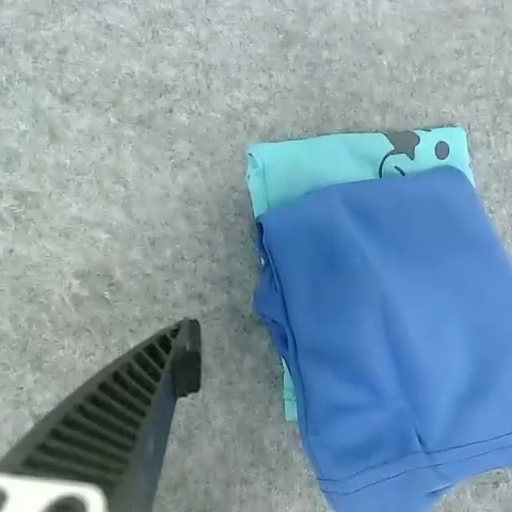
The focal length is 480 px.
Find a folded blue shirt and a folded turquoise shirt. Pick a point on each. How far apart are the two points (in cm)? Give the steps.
Folded blue shirt: pixel (398, 331), depth ≈ 23.8 cm
Folded turquoise shirt: pixel (334, 160), depth ≈ 27.5 cm
Gap in the image plane ≈ 9.5 cm
Depth gap = 27.5 - 23.8 = 3.7 cm
Distance = √(gap in the image plane² + depth gap²) = √(9.5² + 3.7²) = 10.2 cm
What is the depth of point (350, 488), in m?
0.226
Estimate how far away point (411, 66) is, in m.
0.324
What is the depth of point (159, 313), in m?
0.270
